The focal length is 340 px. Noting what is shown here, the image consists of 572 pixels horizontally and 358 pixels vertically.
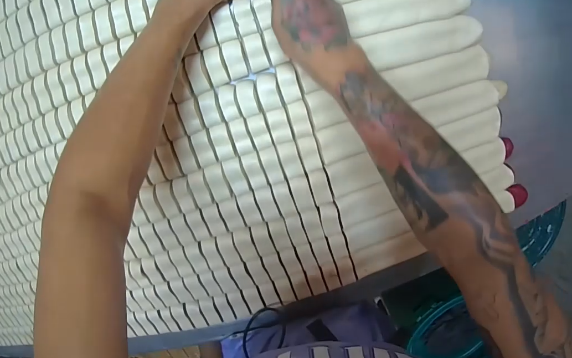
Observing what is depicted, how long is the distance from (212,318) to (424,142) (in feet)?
1.490

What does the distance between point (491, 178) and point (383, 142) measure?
0.331 meters

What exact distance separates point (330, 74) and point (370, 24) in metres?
0.169

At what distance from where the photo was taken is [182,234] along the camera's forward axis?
0.489m

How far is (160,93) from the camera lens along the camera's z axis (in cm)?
30.9

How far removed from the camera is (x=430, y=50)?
1.374 ft

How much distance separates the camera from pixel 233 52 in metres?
0.405

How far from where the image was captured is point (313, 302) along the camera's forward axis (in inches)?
22.68

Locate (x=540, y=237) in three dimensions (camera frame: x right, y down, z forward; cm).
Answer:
(91.6, 25.0, 98.5)

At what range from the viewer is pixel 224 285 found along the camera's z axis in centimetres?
52.7

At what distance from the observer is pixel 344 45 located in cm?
32.0

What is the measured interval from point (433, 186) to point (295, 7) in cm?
22.9

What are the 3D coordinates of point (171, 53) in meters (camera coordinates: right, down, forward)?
(-0.119, -0.122, 0.314)

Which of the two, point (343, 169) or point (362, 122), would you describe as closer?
point (362, 122)

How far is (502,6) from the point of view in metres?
0.428

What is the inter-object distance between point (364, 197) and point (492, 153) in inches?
9.08

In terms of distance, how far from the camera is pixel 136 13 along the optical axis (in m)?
0.368

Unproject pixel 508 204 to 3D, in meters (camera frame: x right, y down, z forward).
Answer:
(0.402, 0.059, 0.527)

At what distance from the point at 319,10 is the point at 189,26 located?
14.1 cm
